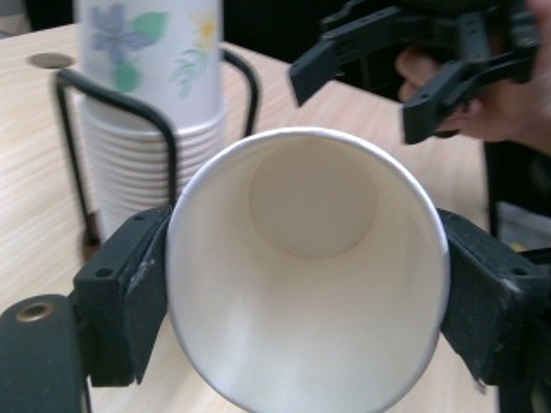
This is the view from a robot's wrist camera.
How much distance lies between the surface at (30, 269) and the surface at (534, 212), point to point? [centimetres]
~160.5 cm

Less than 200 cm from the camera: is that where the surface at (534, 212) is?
Yes

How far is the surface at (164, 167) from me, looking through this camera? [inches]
~6.9 in

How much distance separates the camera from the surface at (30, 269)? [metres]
~0.222 m

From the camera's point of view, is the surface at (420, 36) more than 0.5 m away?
No

